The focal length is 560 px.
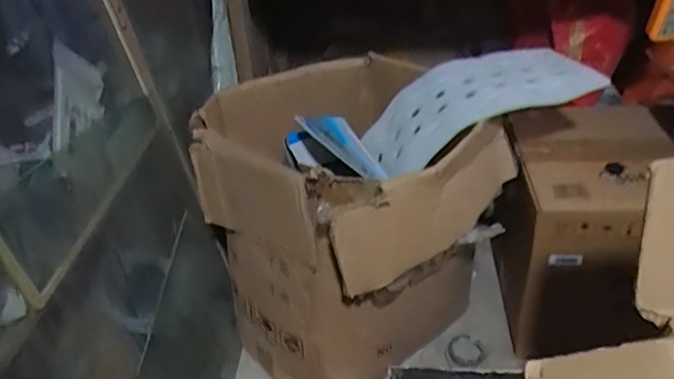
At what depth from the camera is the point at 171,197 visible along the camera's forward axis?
2.942ft

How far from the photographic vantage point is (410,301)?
2.812 feet

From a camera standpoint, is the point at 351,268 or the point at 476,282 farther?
the point at 476,282

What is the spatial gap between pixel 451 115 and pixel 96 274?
1.810ft

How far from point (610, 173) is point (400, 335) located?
428 mm

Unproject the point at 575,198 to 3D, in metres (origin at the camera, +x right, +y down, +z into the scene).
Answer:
(0.358, 0.014, 0.839)

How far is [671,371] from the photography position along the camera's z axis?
17.39 inches

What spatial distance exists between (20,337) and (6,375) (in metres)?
0.038

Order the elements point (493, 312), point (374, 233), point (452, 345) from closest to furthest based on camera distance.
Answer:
point (374, 233)
point (452, 345)
point (493, 312)

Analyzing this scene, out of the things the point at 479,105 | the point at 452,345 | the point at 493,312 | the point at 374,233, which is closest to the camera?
the point at 374,233

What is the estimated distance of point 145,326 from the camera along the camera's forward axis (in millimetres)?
848

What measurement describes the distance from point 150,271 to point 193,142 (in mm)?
210

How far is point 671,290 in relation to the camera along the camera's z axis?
1.580 ft

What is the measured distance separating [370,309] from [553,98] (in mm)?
418

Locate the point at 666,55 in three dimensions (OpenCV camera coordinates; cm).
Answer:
(70.8, -28.7, 120.2)

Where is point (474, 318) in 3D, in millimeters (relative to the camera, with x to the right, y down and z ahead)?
(290, 273, 1186)

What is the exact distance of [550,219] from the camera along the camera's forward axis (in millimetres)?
835

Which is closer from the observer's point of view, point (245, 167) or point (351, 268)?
point (351, 268)

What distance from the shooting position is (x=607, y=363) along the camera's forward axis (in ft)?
1.533

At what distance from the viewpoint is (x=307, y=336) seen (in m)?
0.883

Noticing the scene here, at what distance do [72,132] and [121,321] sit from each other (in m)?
0.272

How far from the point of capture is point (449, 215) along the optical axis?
77.2cm
